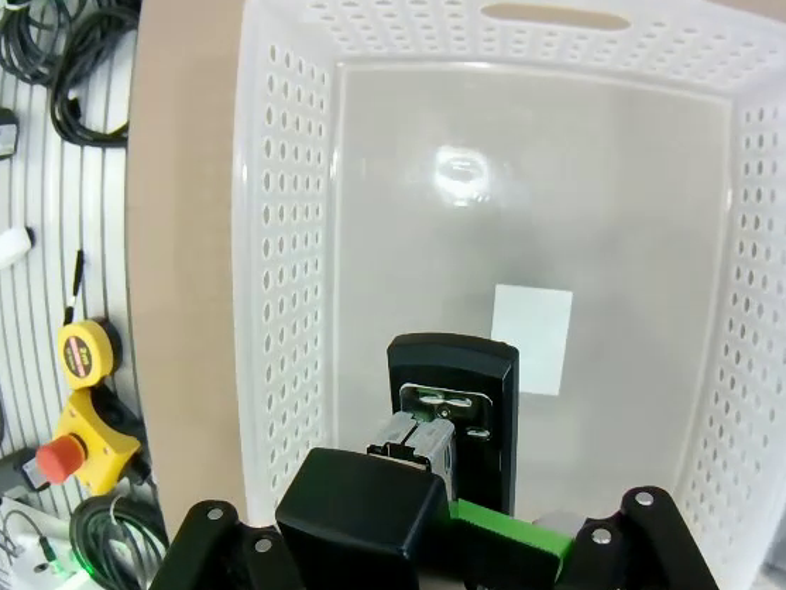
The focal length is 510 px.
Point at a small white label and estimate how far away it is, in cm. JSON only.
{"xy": [532, 339], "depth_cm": 23.3}
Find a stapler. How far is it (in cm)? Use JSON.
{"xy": [455, 390], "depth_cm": 12.3}
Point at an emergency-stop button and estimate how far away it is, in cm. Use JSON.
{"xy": [67, 450], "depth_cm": 37.0}
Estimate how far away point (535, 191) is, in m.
0.22
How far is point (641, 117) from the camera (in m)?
0.20
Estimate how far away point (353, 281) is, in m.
0.24
